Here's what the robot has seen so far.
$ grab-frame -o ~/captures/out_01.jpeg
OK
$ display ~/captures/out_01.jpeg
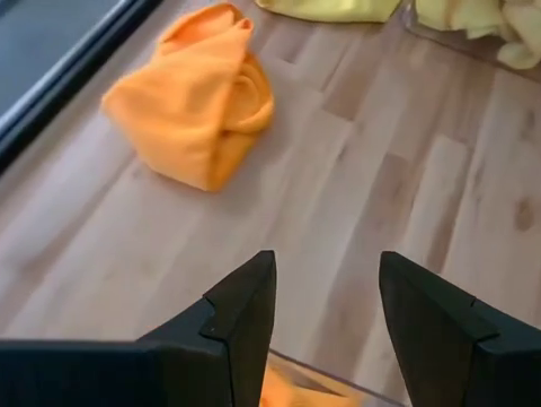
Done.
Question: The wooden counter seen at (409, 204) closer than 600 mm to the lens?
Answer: yes

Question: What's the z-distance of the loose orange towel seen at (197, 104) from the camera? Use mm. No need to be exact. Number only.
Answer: 343

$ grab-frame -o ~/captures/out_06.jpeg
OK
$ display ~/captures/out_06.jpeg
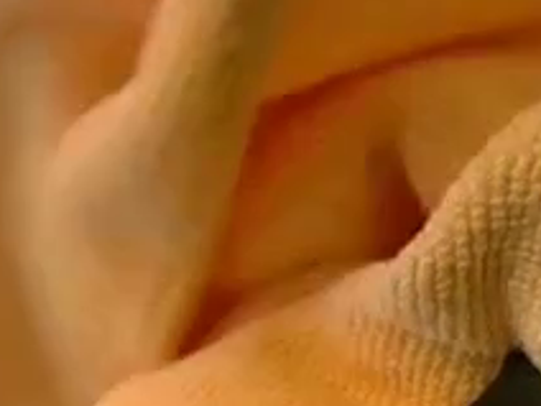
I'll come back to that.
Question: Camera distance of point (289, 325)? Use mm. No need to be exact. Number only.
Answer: 113

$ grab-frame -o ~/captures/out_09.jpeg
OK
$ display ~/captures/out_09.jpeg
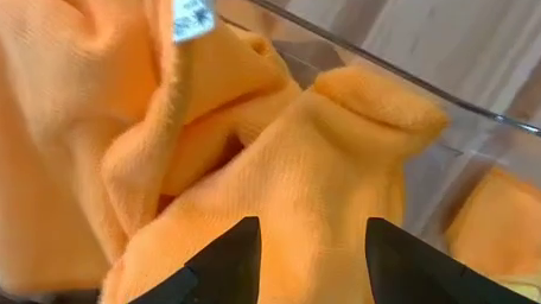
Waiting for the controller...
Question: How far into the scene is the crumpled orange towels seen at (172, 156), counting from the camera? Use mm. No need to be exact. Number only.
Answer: 150

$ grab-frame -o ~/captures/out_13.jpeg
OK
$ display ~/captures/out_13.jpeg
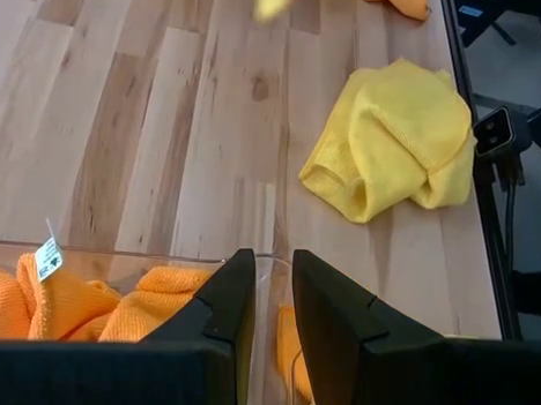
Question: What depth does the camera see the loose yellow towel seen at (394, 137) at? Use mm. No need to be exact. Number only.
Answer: 373

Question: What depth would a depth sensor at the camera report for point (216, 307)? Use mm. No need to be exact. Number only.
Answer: 68

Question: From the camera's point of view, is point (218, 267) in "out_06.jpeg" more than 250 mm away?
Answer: no

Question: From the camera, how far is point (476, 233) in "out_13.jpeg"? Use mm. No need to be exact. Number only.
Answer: 406

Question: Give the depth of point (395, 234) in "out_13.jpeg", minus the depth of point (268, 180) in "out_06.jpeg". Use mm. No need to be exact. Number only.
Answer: 255

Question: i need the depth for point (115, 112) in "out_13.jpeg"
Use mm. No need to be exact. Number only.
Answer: 341

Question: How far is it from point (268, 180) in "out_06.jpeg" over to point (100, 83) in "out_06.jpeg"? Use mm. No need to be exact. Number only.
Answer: 25

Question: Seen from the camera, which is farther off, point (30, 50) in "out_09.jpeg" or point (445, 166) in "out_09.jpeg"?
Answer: point (445, 166) in "out_09.jpeg"

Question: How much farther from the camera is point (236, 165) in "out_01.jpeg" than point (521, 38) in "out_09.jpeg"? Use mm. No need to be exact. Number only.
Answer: 160

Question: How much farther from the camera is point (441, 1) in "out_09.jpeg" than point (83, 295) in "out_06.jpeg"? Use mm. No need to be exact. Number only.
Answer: 65

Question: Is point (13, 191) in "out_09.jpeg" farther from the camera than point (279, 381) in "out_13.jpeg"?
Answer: no

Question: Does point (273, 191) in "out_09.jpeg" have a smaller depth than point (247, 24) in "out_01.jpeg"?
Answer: yes

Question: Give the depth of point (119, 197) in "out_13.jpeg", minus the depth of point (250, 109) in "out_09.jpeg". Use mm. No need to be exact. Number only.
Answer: 156

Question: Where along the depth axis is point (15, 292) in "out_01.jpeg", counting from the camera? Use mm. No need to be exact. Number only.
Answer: 314

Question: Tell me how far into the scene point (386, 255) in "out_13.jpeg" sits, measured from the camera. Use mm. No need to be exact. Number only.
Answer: 366

